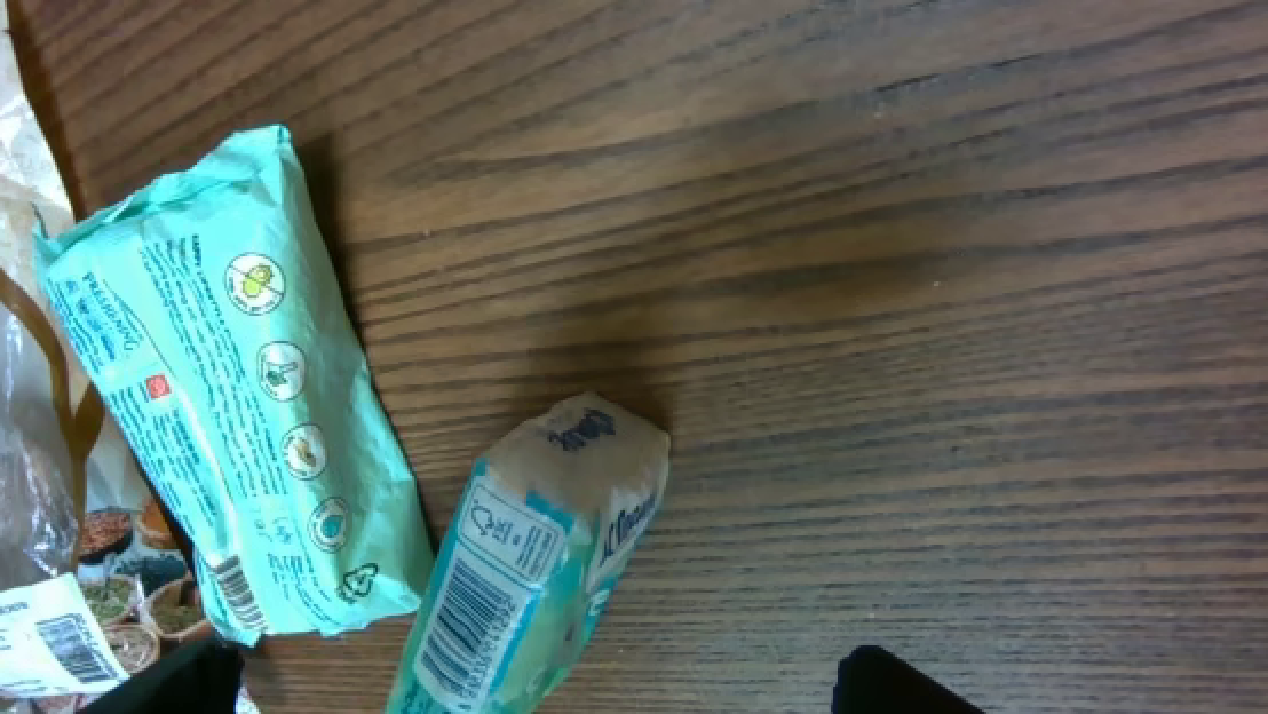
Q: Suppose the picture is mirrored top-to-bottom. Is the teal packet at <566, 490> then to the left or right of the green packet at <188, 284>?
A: Right.
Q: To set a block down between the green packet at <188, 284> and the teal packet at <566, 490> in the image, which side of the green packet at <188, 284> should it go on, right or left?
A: Right.
